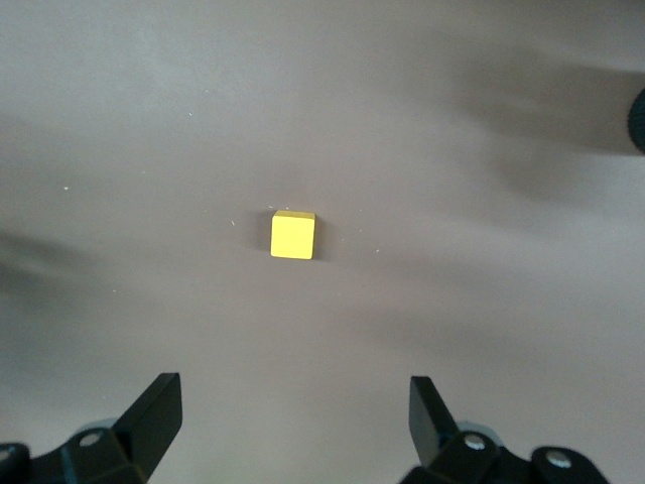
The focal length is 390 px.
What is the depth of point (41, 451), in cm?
59.6
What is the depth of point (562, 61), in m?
0.462
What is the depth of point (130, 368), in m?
0.562
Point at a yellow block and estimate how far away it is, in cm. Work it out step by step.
Location: (292, 229)
Endpoints: (291, 257), (294, 211)
Size in pixels = sqrt((294 - 291)^2 + (257 - 211)^2) = 46 px
Actual size ≈ 5.5 cm
Distance from the camera = focal length * actual size / size in pixels = 390 * 5.5 / 46 = 46.6 cm
